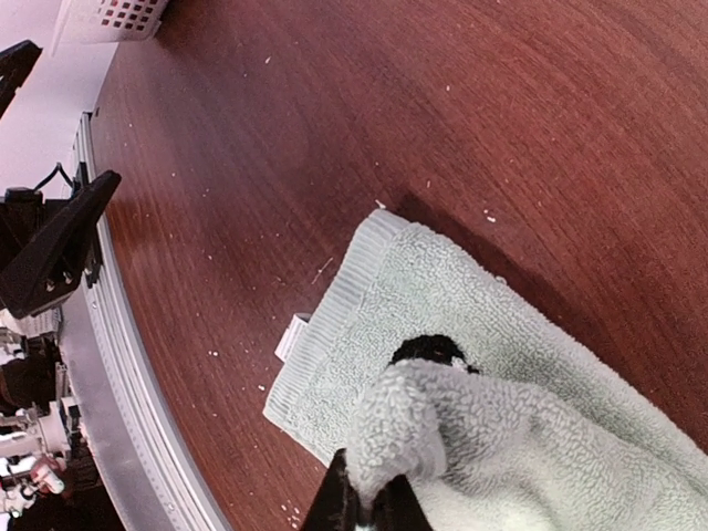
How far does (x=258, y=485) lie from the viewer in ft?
0.74

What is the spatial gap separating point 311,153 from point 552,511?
0.18m

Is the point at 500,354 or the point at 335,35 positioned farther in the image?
the point at 335,35

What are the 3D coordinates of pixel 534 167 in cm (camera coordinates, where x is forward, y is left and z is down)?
(11.9, -6.1, -3.3)

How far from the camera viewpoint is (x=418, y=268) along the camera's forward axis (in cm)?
13.3

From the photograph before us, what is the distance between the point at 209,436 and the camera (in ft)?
0.85

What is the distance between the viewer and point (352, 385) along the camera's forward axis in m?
0.15

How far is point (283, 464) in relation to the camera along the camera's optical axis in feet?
0.68

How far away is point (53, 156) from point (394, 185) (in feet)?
2.33

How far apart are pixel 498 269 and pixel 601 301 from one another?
0.129 feet

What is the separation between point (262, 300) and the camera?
0.20 metres

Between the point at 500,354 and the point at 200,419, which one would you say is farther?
the point at 200,419

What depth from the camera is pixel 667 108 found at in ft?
0.29

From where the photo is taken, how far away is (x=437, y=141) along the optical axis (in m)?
0.14

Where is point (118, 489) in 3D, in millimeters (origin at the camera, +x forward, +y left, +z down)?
(503, 442, 416)

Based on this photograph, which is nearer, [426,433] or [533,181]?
[426,433]

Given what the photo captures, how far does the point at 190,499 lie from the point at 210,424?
0.443ft

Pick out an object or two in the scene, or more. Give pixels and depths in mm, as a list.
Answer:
- flat towel (376, 300): 143 mm
